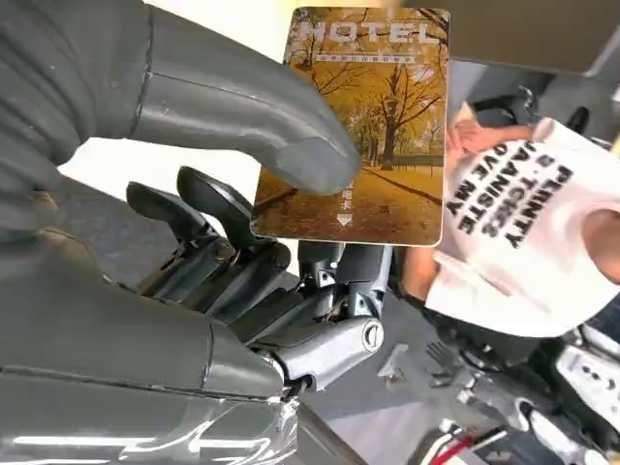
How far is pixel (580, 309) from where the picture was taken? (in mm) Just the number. 866
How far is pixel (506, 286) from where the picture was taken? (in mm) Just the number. 912
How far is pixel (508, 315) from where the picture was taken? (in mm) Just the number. 896
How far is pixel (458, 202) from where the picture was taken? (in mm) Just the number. 1015
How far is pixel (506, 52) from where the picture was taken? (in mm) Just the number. 374
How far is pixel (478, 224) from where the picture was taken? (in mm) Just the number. 972
